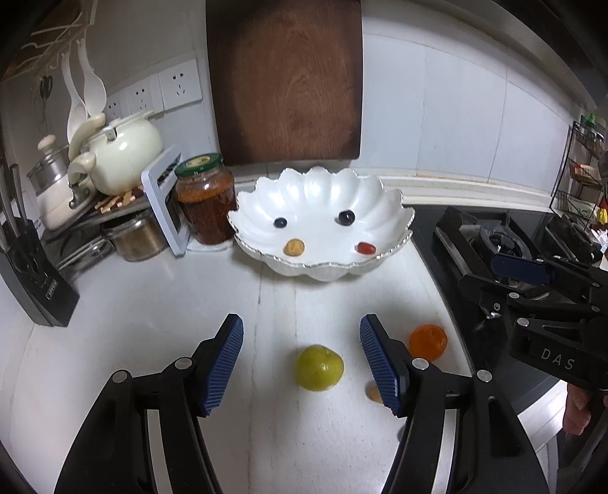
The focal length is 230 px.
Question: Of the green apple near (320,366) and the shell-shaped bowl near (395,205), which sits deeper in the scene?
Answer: the shell-shaped bowl

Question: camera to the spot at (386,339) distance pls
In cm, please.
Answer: 9.0 cm

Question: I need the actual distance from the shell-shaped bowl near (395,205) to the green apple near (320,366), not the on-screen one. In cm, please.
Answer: 29.1 cm

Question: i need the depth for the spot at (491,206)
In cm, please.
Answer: 46.1 cm

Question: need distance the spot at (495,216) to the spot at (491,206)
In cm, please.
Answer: 17.4 cm

